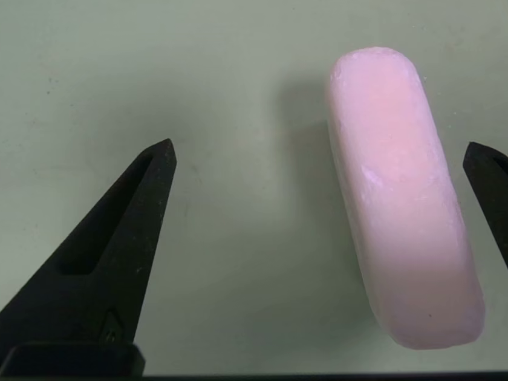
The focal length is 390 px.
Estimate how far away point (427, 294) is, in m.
0.101
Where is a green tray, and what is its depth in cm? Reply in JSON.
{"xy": [86, 67], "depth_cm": 18.4}
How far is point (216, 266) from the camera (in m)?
0.163
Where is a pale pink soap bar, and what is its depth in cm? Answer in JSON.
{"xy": [400, 188], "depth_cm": 10.6}
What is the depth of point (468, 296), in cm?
10.1
